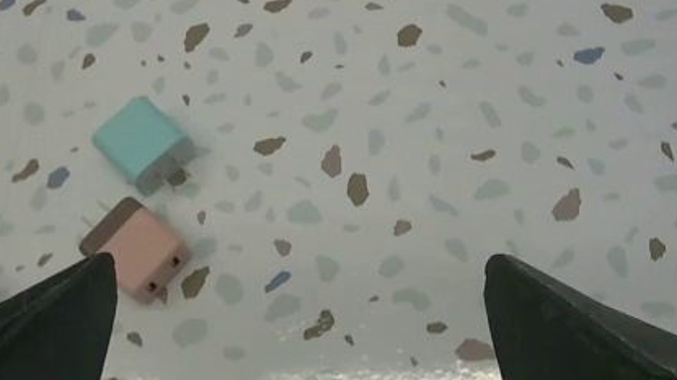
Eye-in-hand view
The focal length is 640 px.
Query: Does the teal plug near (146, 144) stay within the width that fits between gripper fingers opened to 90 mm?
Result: yes
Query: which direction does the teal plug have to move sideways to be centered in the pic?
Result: right
